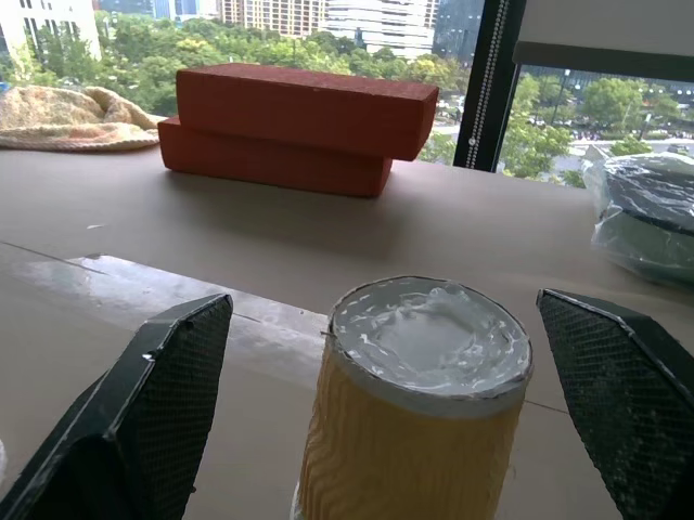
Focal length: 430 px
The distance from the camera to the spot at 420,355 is 8.5 centimetres.
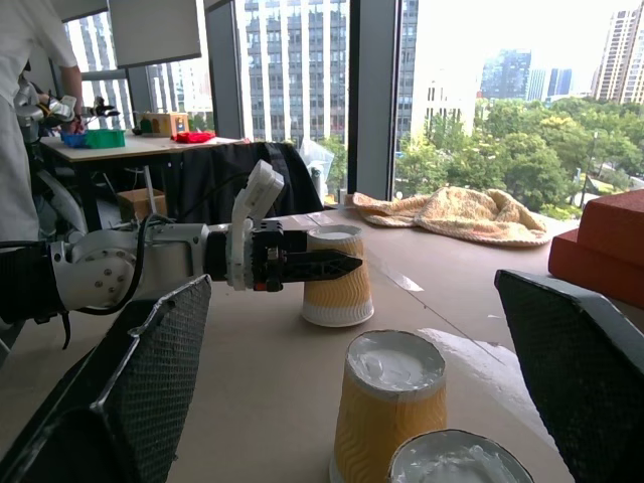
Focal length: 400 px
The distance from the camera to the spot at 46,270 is 31.1 centimetres.
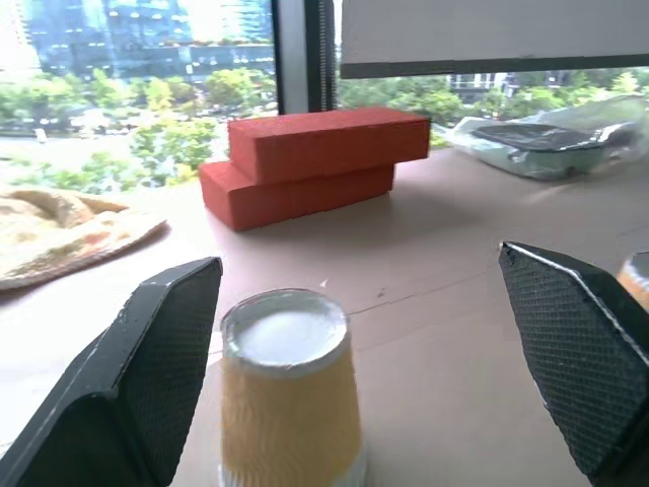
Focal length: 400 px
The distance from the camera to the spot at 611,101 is 65.4 centimetres.
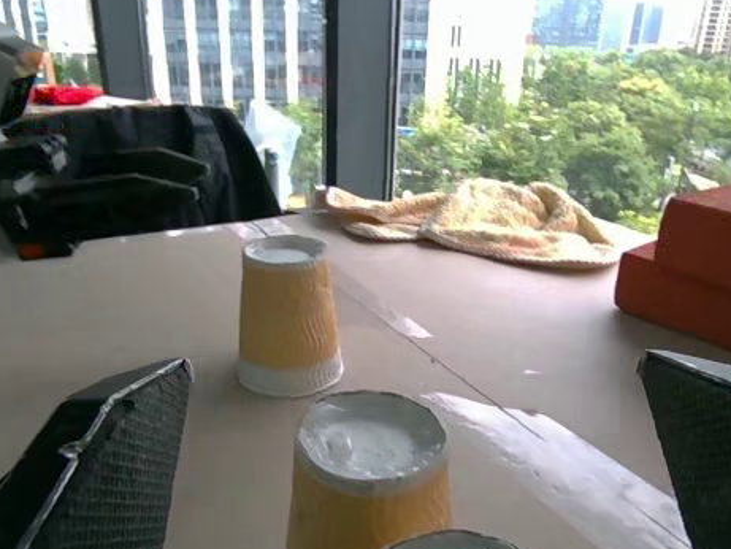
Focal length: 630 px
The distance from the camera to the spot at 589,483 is 29.9 centimetres.
